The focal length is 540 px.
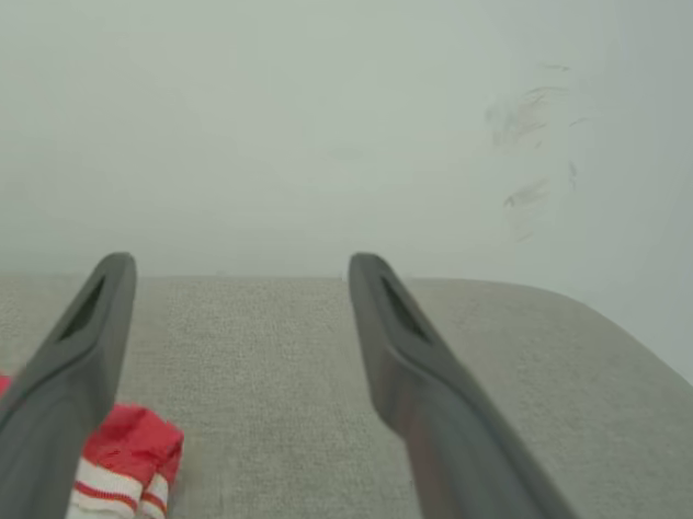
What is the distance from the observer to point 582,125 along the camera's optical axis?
2.094 feet

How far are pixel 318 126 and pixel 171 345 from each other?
12.76 inches

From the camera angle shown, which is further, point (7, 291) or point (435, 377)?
point (7, 291)

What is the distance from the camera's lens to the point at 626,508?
29.0 centimetres

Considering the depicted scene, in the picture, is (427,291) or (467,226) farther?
(467,226)

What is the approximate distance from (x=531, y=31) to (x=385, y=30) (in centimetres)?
15.1

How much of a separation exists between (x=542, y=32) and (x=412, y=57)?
13.4 centimetres

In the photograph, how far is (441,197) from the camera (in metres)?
0.642

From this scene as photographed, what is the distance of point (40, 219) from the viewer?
0.553 metres

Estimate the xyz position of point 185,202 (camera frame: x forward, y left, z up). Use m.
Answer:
(0.581, 0.180, 0.065)

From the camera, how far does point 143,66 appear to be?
511 millimetres

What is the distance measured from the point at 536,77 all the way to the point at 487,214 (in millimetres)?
157

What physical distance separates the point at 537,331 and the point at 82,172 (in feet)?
1.524

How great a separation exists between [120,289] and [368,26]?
20.38 inches

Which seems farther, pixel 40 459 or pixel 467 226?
pixel 467 226

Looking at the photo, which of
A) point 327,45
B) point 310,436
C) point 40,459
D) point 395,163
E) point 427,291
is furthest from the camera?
point 395,163

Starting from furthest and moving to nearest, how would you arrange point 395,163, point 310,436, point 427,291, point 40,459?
point 395,163 → point 427,291 → point 310,436 → point 40,459

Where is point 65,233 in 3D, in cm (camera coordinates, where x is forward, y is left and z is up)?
(56.6, 32.2, 2.9)

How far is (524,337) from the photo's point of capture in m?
0.421

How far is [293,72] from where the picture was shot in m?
0.547

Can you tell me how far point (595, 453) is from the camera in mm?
321

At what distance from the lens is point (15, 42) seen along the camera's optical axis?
1.552ft

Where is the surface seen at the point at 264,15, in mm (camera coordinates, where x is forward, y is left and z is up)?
(518, 80, 244)
